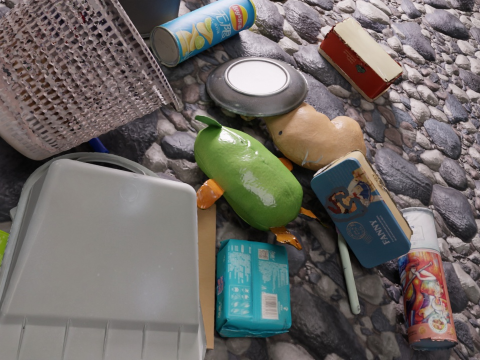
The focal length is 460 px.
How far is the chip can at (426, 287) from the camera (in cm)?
72.5
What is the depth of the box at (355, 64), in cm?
95.6
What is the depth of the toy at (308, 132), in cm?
78.3
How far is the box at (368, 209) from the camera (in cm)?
71.0
